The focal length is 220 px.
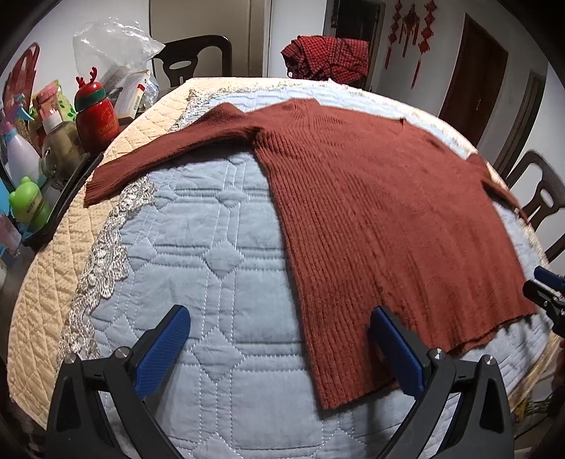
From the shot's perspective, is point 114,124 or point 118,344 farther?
point 114,124

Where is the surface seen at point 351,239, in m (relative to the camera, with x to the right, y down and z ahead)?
(0.050, -0.002, 0.144)

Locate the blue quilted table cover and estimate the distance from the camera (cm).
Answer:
(198, 254), 13.9 cm

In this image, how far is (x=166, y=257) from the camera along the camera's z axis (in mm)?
137

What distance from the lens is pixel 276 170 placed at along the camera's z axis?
0.616ft

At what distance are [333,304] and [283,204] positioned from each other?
0.08 metres

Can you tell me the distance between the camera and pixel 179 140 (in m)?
0.21

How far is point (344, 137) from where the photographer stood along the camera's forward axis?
0.806ft

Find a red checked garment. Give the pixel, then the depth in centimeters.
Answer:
(325, 59), 82.6 centimeters

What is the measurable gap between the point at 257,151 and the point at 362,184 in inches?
4.32

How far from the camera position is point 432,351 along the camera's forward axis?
0.06 meters

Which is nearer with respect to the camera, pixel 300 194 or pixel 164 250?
pixel 164 250

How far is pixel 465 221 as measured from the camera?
17.0cm

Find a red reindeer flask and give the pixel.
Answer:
(95,113)

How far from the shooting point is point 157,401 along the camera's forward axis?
8.3 centimetres

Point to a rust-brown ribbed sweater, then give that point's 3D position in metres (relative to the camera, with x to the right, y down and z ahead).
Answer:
[371, 211], at (0.074, -0.025, 0.162)

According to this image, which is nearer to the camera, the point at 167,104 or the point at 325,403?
the point at 325,403

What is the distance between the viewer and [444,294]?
119 mm

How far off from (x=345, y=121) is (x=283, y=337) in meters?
0.31

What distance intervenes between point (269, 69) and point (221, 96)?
3.990 feet

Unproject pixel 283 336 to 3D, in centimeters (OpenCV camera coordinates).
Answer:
(0.3, 5.2, 11.4)
